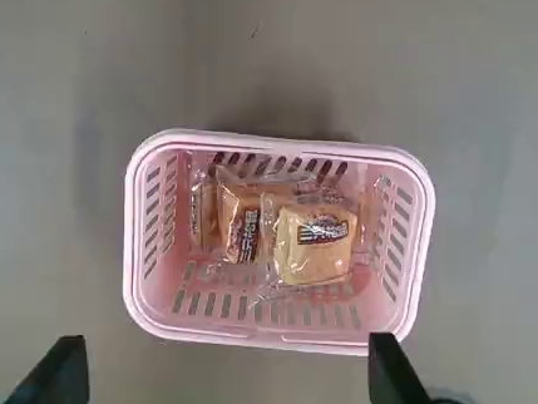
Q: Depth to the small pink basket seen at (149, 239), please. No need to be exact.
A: about 19 in
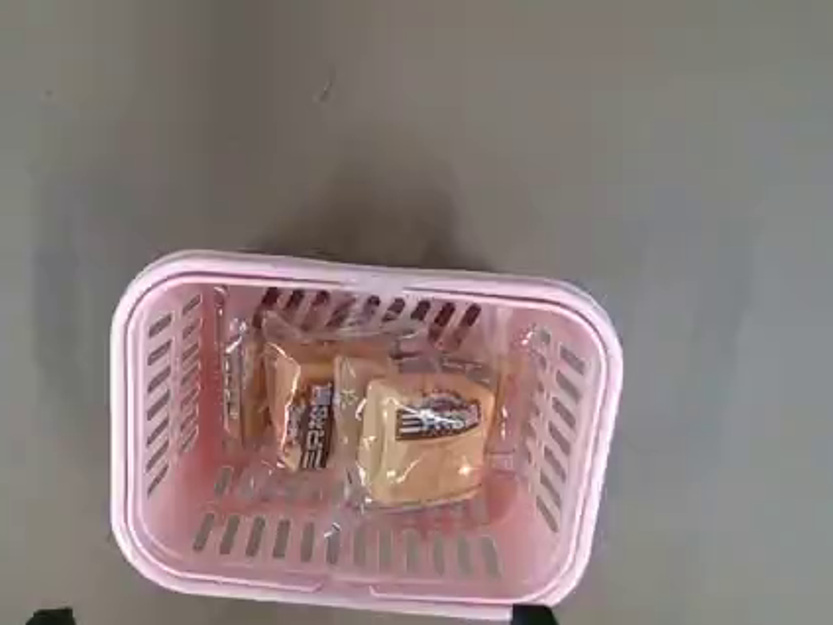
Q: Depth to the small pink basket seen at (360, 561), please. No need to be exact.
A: about 18 in
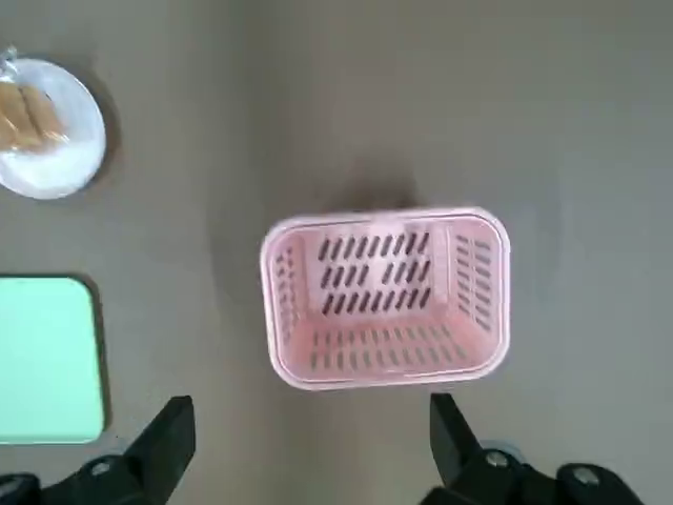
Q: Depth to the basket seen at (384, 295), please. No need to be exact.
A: about 24 in
